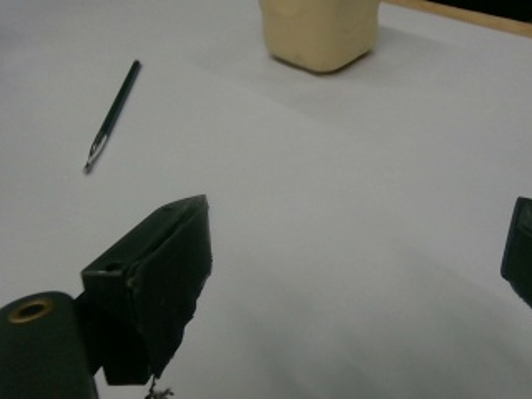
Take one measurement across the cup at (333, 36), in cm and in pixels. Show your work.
True size ≈ 9.6 cm
Opposite edges: (265, 36), (376, 36)
Apparent size = 376 - 265 = 111 px
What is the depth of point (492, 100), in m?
0.273
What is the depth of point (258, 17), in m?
0.407
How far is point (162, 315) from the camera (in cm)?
6.9
